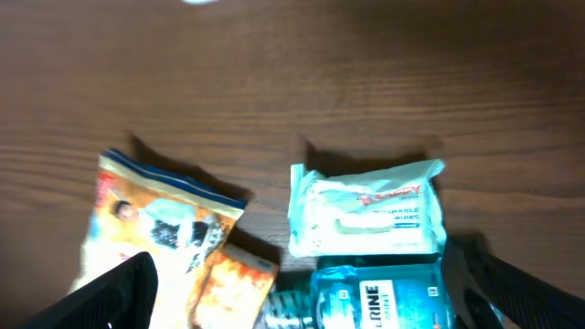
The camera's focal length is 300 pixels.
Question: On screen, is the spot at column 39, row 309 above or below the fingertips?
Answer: below

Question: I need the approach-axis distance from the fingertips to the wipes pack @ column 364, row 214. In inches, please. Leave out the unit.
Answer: 4.5

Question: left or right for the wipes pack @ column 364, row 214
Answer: right

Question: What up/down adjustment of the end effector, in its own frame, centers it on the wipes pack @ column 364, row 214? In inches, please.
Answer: 2.2 down

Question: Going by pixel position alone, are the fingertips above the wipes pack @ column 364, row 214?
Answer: no

